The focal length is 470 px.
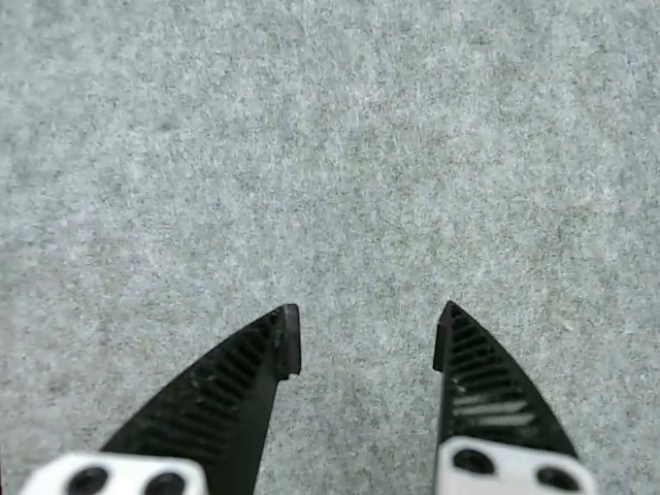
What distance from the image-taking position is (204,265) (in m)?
0.22

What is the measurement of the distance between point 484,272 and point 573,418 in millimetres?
82

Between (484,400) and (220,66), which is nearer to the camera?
(484,400)

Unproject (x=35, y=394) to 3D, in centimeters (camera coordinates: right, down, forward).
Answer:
(-12.5, 6.8, 20.9)

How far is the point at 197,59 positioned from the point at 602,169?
8.30 inches

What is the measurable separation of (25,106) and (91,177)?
0.04 meters

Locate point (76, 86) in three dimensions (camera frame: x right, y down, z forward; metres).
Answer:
(-0.113, -0.073, 0.221)

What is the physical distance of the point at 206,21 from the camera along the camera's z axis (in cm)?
22.8

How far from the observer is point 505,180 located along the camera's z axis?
0.777ft

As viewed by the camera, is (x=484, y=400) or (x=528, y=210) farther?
(x=528, y=210)

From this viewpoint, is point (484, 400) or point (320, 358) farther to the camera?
point (320, 358)

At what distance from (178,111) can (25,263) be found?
0.10 metres

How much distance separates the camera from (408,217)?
229 mm

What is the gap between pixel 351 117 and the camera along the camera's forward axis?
0.758ft

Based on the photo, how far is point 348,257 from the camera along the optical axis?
224 millimetres

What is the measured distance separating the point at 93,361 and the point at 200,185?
0.09m

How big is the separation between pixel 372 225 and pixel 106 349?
13.5 cm

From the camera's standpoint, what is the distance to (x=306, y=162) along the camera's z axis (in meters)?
0.23

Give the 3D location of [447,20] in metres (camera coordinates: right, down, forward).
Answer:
(0.066, -0.113, 0.241)

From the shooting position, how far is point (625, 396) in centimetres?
23.2

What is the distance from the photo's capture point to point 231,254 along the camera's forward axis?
219mm
